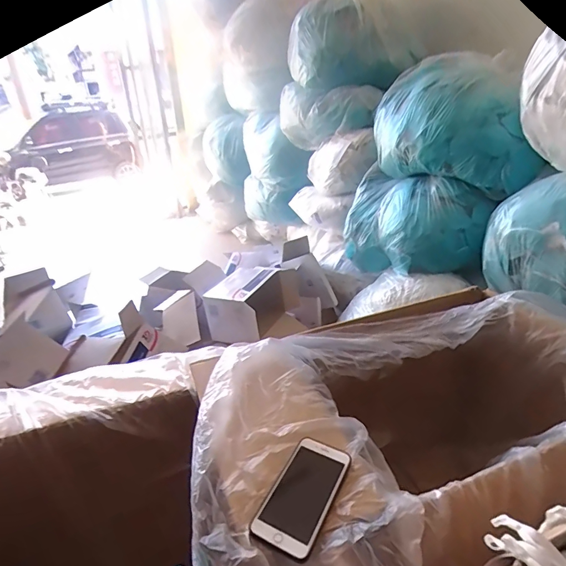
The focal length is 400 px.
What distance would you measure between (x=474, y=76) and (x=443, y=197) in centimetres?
45.4

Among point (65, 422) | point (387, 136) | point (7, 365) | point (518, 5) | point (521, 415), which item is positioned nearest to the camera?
point (65, 422)

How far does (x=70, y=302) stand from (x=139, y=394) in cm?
139.7

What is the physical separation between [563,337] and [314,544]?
0.695 metres

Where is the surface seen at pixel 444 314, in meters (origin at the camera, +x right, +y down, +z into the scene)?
(0.378, 0.074, 0.931)

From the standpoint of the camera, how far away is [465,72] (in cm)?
148.7

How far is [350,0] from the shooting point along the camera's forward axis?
1.882 meters

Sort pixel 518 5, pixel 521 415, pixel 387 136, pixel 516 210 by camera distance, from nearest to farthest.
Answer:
pixel 521 415, pixel 516 210, pixel 387 136, pixel 518 5

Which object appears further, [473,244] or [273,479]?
[473,244]

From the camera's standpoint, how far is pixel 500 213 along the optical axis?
1.256 m

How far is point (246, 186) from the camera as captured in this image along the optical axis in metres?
2.636

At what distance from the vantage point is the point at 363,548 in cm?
46.1

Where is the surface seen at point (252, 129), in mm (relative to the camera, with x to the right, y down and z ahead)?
(-192, -956, 2474)

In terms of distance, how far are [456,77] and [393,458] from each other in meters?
1.362

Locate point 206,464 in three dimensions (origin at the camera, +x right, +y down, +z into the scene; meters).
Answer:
(-0.102, 0.243, 0.530)

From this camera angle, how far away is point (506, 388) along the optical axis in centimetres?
105.1

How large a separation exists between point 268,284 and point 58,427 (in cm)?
95.6

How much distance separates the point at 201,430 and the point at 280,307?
1069 mm

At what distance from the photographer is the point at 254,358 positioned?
0.670 m

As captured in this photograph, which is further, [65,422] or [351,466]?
[65,422]

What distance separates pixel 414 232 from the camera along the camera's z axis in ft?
4.814

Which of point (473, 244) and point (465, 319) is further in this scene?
point (473, 244)

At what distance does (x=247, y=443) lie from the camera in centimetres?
59.1
